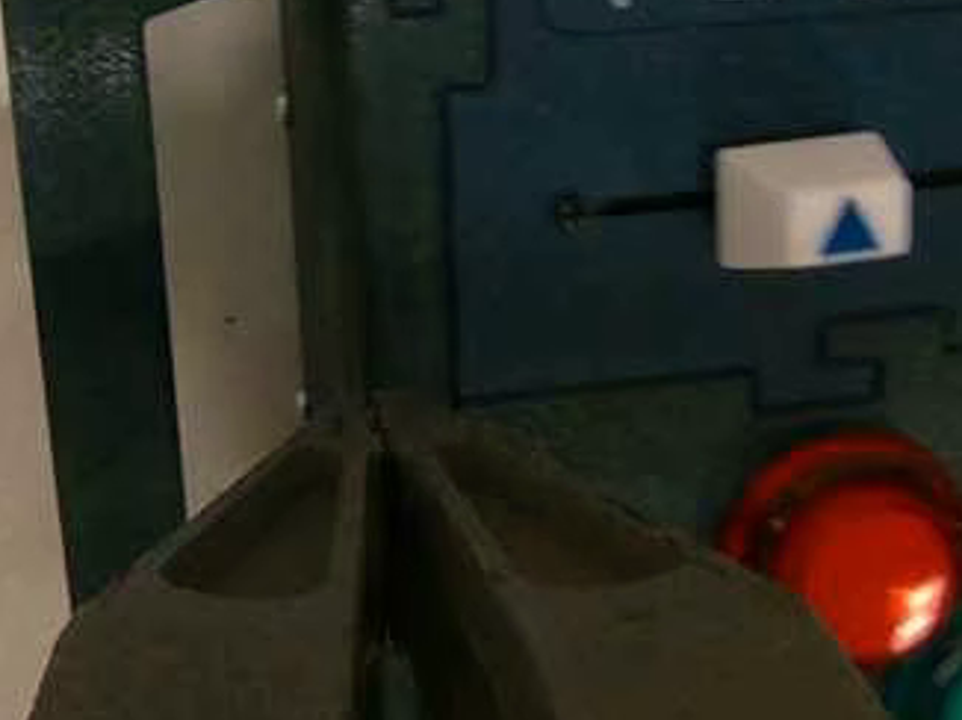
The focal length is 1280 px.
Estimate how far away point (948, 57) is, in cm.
14.9
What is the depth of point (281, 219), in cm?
22.6
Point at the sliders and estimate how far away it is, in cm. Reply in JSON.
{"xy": [810, 205], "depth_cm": 13.6}
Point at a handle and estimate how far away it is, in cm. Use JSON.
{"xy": [107, 249], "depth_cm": 14.4}
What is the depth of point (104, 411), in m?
0.15
